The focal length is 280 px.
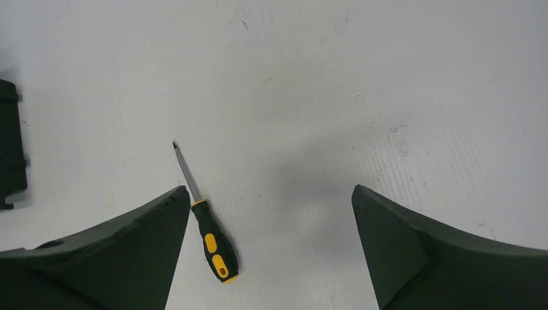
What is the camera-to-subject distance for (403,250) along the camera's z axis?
93mm

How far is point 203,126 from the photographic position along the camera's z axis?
30.1cm

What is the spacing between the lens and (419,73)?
0.829ft

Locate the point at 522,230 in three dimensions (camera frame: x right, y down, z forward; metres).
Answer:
(0.205, 0.061, 0.228)

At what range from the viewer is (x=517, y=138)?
0.232 meters

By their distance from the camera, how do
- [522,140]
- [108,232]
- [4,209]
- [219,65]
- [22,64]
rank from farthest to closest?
[22,64]
[4,209]
[219,65]
[522,140]
[108,232]

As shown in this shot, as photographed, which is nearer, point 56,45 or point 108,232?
point 108,232

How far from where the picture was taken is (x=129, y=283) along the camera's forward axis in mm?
87

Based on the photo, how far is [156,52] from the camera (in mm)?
321

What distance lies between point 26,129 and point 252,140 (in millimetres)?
312

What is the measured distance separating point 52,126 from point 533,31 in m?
0.519

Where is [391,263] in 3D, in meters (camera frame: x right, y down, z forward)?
(0.043, 0.039, 0.102)

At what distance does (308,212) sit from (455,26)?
215 mm

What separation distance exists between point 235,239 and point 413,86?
0.226 m

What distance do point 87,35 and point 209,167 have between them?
0.783ft

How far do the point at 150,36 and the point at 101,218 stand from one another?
0.727 feet

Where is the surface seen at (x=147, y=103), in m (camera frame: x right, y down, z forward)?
(-0.147, -0.063, 0.320)

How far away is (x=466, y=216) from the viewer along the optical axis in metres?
0.238

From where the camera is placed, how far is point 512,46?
0.777ft

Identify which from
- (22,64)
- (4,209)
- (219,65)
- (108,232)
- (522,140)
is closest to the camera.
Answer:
(108,232)

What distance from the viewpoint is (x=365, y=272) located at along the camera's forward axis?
0.255m

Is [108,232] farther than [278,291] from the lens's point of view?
No

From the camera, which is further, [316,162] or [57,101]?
[57,101]
